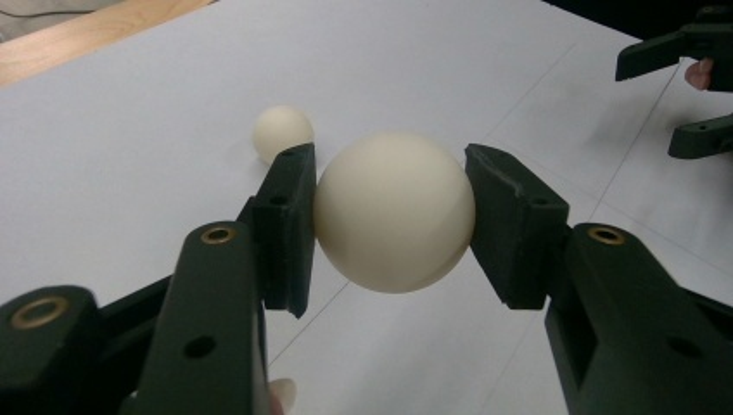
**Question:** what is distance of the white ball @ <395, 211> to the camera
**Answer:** 3.7 inches

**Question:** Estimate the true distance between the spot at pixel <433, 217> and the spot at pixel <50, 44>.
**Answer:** 17.3 inches

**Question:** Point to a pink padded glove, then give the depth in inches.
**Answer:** I can't see the pink padded glove here.

